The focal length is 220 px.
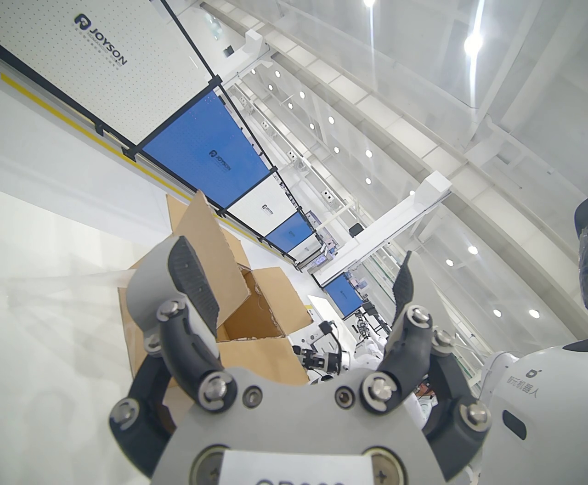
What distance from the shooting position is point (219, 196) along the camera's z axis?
3289 millimetres

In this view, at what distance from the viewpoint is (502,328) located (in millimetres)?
8137

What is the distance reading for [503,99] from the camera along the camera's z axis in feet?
18.668

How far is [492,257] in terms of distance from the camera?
24.130 feet

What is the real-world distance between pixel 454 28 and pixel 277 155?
7003 mm

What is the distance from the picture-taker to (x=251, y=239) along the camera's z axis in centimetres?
427.5

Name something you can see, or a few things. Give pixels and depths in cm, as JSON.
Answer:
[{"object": "box", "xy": [256, 298], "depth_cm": 64.9}]

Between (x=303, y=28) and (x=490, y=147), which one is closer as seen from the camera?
(x=490, y=147)

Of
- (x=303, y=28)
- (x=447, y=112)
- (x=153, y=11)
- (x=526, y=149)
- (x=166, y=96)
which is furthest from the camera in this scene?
(x=303, y=28)

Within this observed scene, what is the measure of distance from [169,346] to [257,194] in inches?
147.26

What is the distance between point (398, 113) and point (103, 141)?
9.385 metres

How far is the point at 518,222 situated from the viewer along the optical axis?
20.537 ft

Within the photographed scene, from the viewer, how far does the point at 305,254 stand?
22.820ft

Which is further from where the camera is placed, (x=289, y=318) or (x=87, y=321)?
(x=289, y=318)

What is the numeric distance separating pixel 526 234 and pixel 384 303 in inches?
203.09

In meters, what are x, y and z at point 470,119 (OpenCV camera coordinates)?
(5.558, -4.008, 6.765)

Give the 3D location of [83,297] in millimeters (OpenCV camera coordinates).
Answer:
(-384, 98, 369)

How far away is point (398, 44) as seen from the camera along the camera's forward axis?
6953 mm
